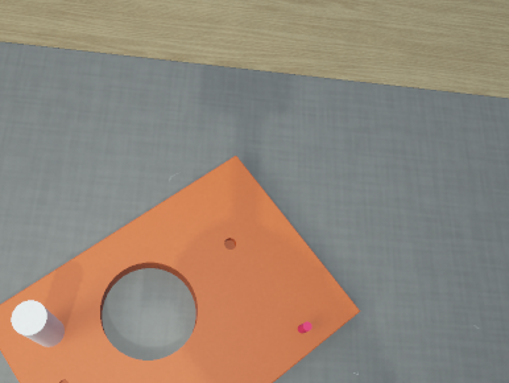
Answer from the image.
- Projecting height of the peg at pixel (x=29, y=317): 46 mm
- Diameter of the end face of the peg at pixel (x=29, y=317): 14 mm
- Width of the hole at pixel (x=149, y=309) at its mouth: 48 mm
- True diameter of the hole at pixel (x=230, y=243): 6 mm
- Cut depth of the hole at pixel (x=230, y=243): 4 mm
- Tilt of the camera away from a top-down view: 25 deg
